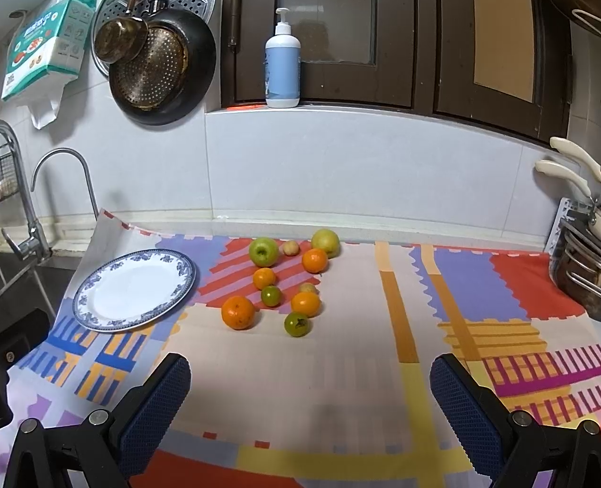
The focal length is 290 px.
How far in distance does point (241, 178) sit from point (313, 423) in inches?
16.35

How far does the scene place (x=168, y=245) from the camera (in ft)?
1.754

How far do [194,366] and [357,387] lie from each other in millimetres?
179

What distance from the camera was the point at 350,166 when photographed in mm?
483

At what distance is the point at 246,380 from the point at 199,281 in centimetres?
20.6

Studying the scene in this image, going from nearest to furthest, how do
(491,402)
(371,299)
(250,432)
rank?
(491,402) → (250,432) → (371,299)

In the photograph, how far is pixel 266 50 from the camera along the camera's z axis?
41.2 cm

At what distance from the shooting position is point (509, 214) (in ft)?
1.566

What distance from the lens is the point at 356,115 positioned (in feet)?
1.449

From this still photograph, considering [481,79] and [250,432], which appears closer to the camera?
[250,432]

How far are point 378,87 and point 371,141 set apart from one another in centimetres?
12.2

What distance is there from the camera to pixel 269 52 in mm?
409

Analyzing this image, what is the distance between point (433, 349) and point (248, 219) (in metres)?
0.390

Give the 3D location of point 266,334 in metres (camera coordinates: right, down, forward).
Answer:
(-0.042, 0.109, 0.339)

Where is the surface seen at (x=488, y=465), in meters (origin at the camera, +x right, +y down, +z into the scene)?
(0.052, 0.060, 0.050)

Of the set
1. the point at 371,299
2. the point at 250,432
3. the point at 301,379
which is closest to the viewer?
the point at 250,432

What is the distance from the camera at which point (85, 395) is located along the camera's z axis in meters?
0.230

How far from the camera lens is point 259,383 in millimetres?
274

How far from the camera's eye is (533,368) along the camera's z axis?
26.1 cm

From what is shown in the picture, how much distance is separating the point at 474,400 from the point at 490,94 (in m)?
0.600

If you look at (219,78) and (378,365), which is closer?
(378,365)

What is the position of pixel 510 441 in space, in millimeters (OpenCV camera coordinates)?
(55, 50, 48)
